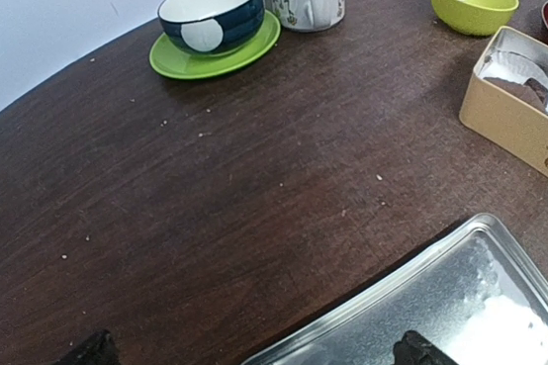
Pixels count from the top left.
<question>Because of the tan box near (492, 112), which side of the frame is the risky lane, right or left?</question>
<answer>Right.</answer>
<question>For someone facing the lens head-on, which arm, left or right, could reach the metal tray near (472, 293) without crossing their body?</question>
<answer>Left.</answer>
